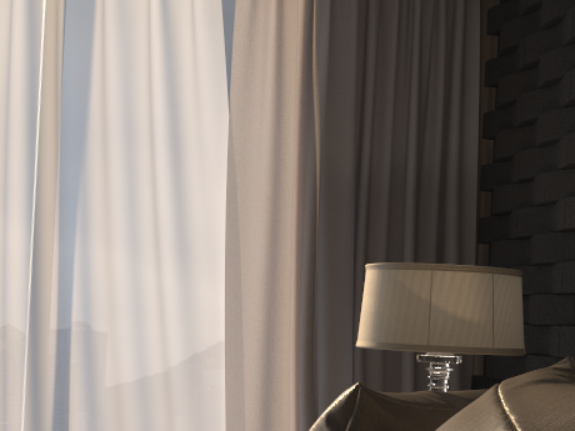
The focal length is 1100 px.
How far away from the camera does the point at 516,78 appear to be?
3.91 metres

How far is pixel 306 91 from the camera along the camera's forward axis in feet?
13.3

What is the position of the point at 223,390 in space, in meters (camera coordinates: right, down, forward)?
(-0.23, 0.63, 3.94)

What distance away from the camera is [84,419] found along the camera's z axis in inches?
150

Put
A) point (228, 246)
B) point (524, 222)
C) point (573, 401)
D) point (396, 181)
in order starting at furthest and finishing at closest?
point (396, 181)
point (228, 246)
point (524, 222)
point (573, 401)

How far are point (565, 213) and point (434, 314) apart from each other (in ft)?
2.62

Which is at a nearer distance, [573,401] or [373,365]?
[573,401]

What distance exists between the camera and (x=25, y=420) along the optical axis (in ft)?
12.3

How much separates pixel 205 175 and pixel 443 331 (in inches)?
57.3

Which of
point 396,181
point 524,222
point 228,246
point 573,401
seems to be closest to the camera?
point 573,401

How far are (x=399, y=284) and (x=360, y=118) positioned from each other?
1.48m

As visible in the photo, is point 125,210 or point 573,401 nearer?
point 573,401

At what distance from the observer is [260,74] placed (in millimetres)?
4022

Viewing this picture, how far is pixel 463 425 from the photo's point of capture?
4.74 ft

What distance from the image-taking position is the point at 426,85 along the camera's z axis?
13.9 ft

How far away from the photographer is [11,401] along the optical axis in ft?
12.3

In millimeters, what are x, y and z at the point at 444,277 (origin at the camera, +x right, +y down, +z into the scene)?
(402, 160, 2793)

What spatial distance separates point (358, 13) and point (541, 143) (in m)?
0.94

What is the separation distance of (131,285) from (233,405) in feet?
1.83

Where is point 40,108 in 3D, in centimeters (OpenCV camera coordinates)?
(-82, -35, 377)

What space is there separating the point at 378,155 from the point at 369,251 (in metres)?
0.37

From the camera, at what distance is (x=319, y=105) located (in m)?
4.04
